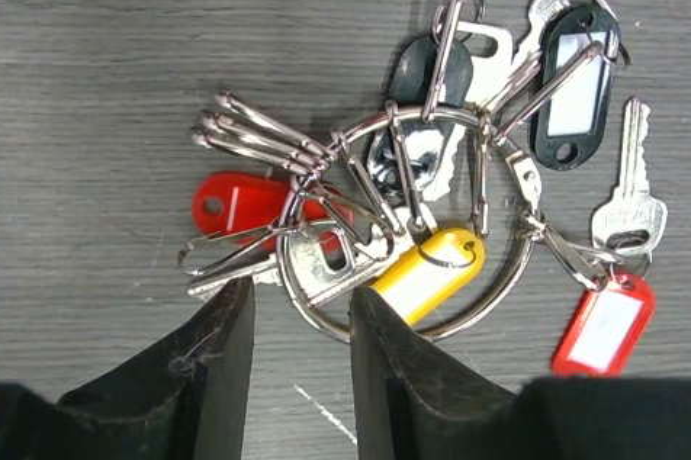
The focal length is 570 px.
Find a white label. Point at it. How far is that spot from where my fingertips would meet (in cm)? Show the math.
Where the fingertips would meet: pixel (299, 294), depth: about 14.9 cm
White label: pixel (616, 311), depth: about 19.5 cm
Ahead = object depth - fingertip depth = 19.5 - 14.9 = 4.6 cm
Right of the fingertips: about 10.9 cm
Down from the fingertips: about 1.1 cm
Straight-line distance = sqrt(ahead^2 + right^2 + down^2) = sqrt(4.6^2 + 10.9^2 + 1.1^2) = 11.9 cm
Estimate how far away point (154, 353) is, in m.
0.095
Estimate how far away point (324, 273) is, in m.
0.179
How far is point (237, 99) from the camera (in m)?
0.156
